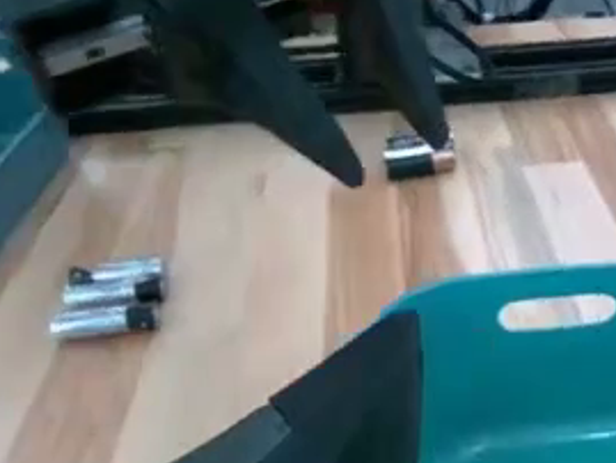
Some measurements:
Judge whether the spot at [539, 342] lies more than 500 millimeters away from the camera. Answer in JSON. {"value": false}
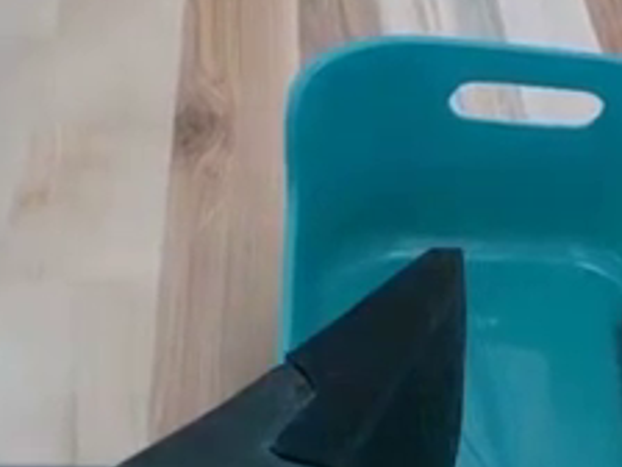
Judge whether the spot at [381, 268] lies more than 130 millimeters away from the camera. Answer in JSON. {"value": true}
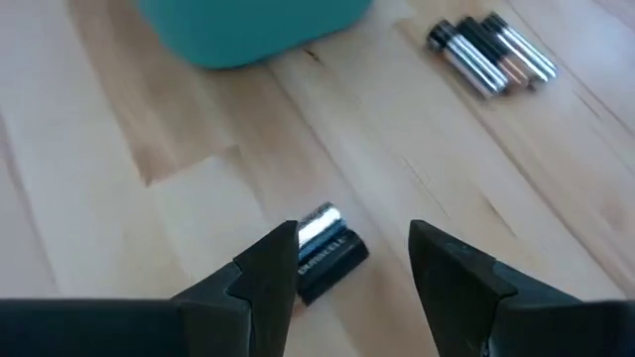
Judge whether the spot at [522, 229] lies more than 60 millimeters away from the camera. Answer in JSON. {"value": true}
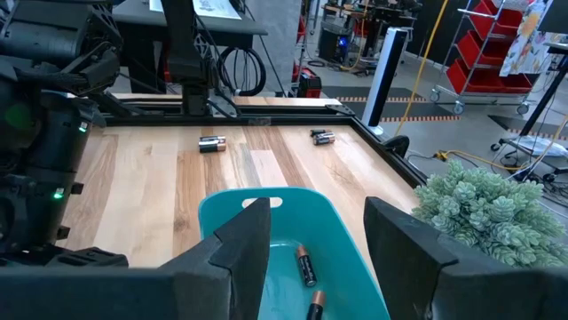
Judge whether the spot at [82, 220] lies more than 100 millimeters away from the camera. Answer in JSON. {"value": true}
